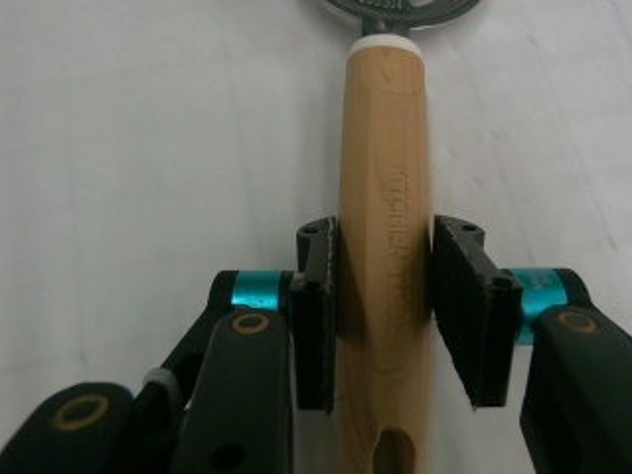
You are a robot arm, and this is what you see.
Need the camera-distance difference: pixel [520, 204] minus the handle at [382, 149]. Report lengths in cm. 2.5cm
Is pixel [407, 326] nearer to the point the photo was taken from than pixel [76, 113]? Yes
How far does pixel [603, 200] lie from the point of view of this shot, in cm? 11.6cm
what is distance of pixel [463, 107] to the camera
Report lengths in cm. 12.5cm
Find the real distance, not the image one, between pixel [76, 113] and the handle at [382, 149]. Report lengths in cm. 9.3cm
Give me the depth of pixel [293, 125]. Report lengths in cm. 12.5cm
Along the viewing direction, how far away is pixel [58, 212], in cm? 12.1cm
